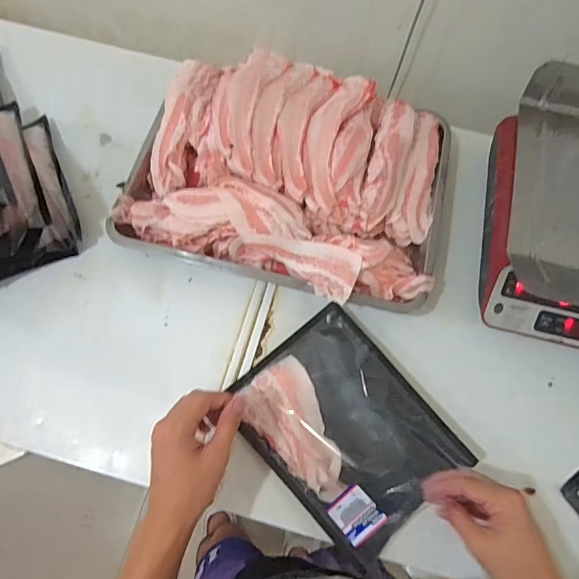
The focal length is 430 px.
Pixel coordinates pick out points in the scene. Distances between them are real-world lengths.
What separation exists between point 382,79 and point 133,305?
540 mm

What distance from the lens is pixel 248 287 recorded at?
597mm

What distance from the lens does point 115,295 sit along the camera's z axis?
1.909 feet

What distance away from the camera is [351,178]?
581 mm

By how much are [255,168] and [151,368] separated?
0.964 feet

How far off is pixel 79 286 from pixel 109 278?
1.60 inches

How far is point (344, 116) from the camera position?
60.4cm

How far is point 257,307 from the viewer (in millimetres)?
587

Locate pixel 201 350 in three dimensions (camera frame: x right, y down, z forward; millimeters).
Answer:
(-116, 81, 564)

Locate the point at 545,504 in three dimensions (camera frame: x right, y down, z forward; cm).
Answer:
(30.5, 25.5, 50.9)

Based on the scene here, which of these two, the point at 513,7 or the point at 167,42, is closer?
the point at 513,7

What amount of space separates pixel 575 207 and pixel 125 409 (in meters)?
0.63

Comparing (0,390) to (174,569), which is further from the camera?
(0,390)

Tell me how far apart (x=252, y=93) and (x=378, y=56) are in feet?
0.85

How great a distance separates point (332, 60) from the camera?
722 millimetres

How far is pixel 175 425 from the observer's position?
427mm

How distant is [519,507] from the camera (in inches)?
16.97

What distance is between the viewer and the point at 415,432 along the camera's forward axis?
487 millimetres

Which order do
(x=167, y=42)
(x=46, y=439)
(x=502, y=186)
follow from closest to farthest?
(x=46, y=439) < (x=502, y=186) < (x=167, y=42)

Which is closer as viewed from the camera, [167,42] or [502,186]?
[502,186]

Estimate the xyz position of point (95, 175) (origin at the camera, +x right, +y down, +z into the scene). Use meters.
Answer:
(-0.294, -0.173, 0.652)

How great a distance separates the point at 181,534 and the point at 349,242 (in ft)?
1.23

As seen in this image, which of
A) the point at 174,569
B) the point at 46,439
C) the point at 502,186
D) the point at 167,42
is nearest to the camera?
the point at 174,569
